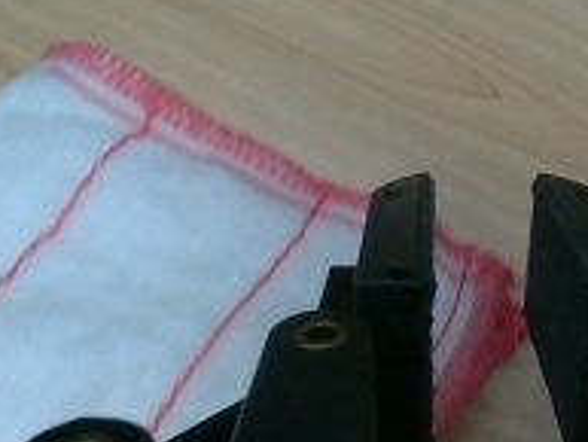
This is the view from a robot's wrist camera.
What's the depth of the spot at [394, 1] in this frame, in centimetres? Number only.
19.2
What's the depth of the spot at [50, 181] in this frame, in centimetres? Number only.
15.9
What's the depth of the spot at [351, 315] in this frame, in centimetres? Number only.
7.6
What's the depth of the spot at [394, 406] in this frame, in centimetres? Number only.
8.1
What's the depth of the spot at [257, 4] in this frame, in centimetres? Number only.
19.6
